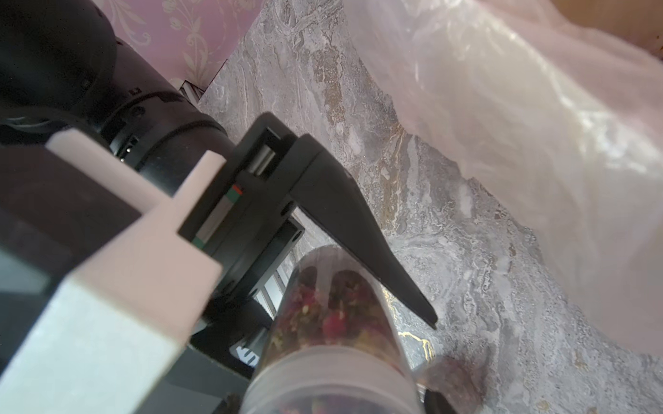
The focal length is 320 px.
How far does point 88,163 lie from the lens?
7.0cm

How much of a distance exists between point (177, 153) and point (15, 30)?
0.185 feet

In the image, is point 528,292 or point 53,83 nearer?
point 53,83

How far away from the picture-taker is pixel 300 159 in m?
0.116

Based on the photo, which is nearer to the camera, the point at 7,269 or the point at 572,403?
the point at 7,269

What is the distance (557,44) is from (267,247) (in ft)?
0.387

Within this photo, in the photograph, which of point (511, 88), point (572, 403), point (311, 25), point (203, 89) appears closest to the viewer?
point (511, 88)

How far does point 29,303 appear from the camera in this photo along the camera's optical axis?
0.046 metres

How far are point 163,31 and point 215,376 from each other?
61.0 cm

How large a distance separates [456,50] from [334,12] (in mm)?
440

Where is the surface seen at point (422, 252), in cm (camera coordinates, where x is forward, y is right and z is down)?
(34.6, 9.9, 4.7)

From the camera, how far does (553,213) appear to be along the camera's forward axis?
0.329ft

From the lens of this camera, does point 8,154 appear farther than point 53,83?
No

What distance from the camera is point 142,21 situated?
54.1 centimetres

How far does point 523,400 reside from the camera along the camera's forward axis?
0.274 metres

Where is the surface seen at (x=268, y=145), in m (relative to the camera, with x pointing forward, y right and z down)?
(0.124, -0.024, -0.022)

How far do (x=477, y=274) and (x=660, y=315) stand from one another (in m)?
0.239

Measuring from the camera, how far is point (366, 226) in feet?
0.399

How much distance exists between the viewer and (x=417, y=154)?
1.212 feet

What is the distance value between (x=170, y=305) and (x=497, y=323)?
1.040 feet

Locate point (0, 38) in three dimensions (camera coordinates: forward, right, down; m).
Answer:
(0.100, -0.101, -0.047)

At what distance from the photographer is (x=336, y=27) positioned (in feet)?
1.531

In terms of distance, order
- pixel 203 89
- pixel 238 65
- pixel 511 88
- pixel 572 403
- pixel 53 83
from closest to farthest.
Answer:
pixel 511 88 → pixel 53 83 → pixel 572 403 → pixel 238 65 → pixel 203 89
